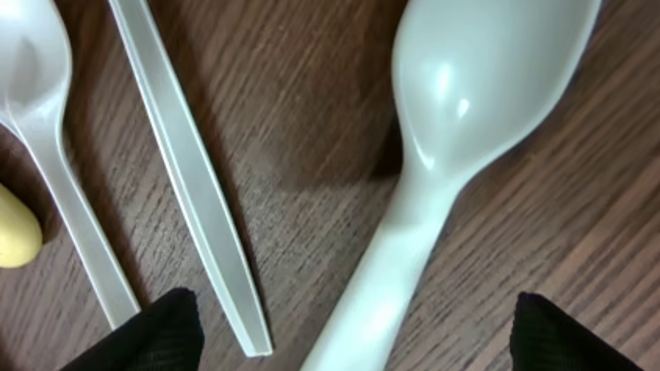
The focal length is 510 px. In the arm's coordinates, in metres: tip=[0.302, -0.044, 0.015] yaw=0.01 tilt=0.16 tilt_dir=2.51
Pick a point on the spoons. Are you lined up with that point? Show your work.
Spoons: pixel (493, 54)
Going straight down, the gripper lands at: (365, 256)
Gap right in the image: about 0.023 m
Gap up in the image: about 0.046 m
Image right, in the arm's axes = (cos(yaw), sin(yaw)) = (cos(0.01), sin(0.01)) = (1.000, 0.010)
Image up, in the arm's axes = (-sin(yaw), cos(yaw)) = (-0.010, 1.000)
Move = gap right * image right + gap up * image up = 0.023 * (1.000, 0.010) + 0.046 * (-0.010, 1.000) = (0.023, 0.046) m
Goal = tip + move = (0.302, -0.044) + (0.023, 0.046) = (0.325, 0.002) m
Distance to move = sqrt(0.023^2 + 0.046^2) = 0.051 m
Lined up (within 0.02 m)? 0.051 >= 0.02, so no
